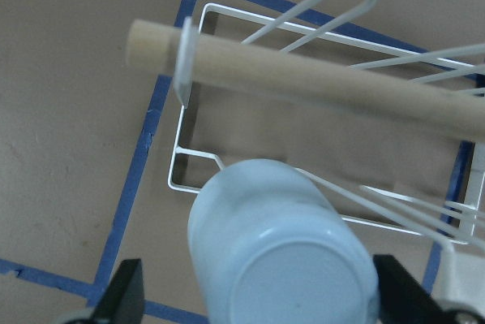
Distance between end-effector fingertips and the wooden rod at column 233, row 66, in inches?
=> 3.8 in
